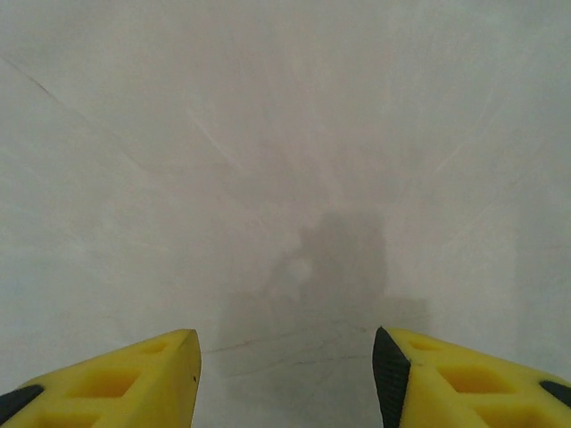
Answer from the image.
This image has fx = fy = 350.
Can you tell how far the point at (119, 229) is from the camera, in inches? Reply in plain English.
The point at (119, 229) appears at a camera distance of 5.1 inches.
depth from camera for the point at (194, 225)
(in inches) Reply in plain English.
From where the picture was taken, the point at (194, 225) is about 4.9 inches away.
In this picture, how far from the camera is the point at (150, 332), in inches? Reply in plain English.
From the lens, the point at (150, 332) is about 4.9 inches away.
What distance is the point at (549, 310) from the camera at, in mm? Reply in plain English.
Looking through the camera, the point at (549, 310) is about 105 millimeters away.
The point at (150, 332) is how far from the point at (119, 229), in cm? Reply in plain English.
The point at (119, 229) and the point at (150, 332) sit about 3.9 centimeters from each other.
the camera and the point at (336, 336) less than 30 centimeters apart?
Yes.
